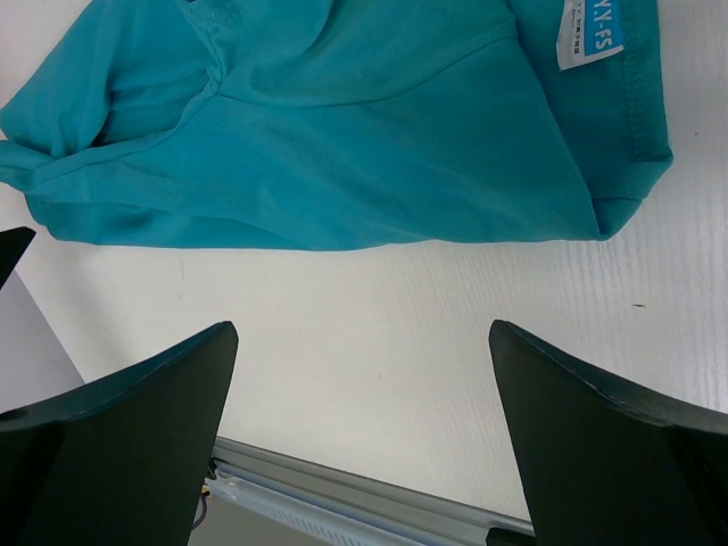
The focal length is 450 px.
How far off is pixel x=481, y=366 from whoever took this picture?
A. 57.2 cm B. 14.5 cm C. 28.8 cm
C
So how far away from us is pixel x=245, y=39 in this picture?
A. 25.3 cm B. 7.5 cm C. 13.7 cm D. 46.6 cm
A
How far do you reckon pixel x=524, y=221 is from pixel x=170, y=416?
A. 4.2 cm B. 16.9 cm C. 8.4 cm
B
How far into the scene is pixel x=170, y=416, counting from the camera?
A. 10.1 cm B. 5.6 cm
A
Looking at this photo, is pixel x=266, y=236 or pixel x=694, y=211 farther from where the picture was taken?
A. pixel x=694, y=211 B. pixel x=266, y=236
B
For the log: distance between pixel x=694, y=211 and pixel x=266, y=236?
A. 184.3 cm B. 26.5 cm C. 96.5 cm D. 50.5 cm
B
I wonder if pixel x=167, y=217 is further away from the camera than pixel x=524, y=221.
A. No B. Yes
B
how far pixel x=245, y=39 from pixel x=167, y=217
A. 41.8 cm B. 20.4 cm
B
